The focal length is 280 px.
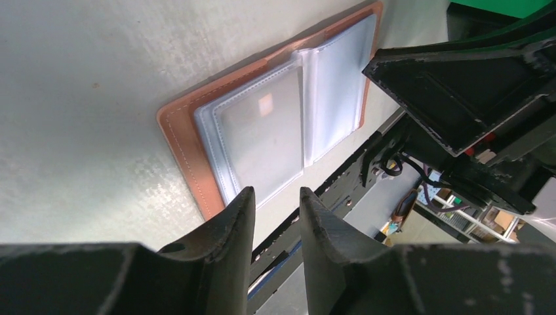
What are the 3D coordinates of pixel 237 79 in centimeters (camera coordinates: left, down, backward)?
(2.0, -3.7, -13.1)

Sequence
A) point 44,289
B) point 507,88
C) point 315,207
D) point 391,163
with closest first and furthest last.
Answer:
point 44,289 → point 315,207 → point 507,88 → point 391,163

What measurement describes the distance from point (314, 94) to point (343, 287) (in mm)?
139

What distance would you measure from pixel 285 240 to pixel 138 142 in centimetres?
21.5

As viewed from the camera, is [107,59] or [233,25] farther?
[233,25]

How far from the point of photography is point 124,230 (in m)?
0.14

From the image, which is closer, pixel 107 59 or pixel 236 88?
pixel 107 59

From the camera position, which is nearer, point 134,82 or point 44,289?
point 44,289

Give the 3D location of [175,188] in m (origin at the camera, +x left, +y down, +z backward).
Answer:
(0.054, 0.015, -0.145)

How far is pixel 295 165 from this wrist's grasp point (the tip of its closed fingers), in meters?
0.06

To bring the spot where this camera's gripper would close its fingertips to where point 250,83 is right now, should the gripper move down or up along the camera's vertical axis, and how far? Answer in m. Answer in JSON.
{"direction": "up", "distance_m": 0.053}

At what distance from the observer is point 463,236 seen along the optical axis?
386.1cm

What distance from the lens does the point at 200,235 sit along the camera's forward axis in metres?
0.08

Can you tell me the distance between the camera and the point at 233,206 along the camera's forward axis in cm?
11.2

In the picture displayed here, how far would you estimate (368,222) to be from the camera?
0.59 metres

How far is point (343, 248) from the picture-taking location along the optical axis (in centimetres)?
7.1

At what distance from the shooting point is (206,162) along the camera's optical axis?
0.479ft

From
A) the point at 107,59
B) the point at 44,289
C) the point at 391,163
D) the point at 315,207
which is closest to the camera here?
the point at 44,289

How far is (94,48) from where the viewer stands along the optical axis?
0.09 m

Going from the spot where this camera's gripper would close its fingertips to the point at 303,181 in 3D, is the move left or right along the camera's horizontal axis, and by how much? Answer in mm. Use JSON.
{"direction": "right", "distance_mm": 22}

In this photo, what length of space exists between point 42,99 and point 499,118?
0.21 meters

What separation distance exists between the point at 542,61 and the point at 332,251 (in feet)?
0.53

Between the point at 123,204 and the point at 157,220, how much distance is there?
2.5 centimetres

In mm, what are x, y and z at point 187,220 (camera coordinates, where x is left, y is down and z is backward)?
(54, 36, -166)

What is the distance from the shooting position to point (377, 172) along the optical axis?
360 mm

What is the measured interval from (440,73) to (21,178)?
20.8 centimetres

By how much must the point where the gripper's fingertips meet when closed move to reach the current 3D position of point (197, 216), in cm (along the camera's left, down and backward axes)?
(4.8, 1.7, -2.1)
